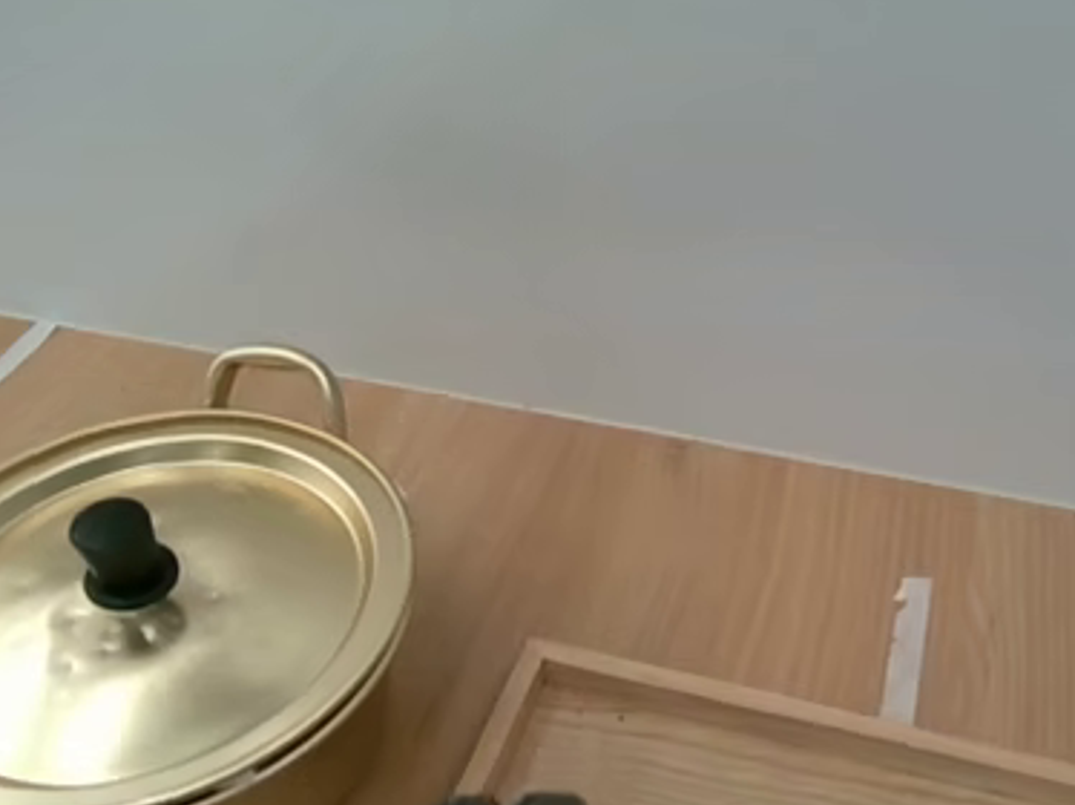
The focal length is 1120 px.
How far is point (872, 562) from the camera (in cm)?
45.1
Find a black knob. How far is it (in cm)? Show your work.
Location: (130, 573)
Opposite edges: (95, 503), (147, 606)
Size in the image = sqrt((147 - 95)^2 + (606 - 503)^2) = 115 px
Physical size ≈ 3.4 cm
Distance = focal length * physical size / size in the image = 1120 * 3.4 / 115 = 33.1 cm
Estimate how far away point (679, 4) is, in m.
0.374
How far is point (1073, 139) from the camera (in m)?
0.369
